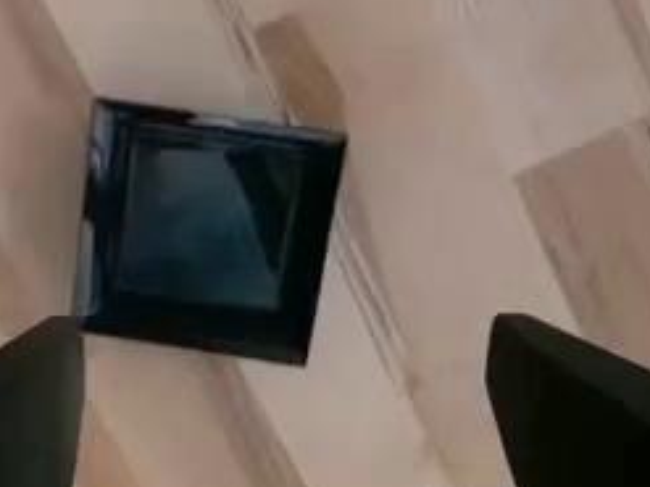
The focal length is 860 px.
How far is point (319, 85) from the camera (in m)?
0.22
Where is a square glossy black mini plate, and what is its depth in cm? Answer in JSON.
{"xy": [214, 227], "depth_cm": 22.0}
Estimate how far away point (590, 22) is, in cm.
21.1
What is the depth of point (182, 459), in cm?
24.8
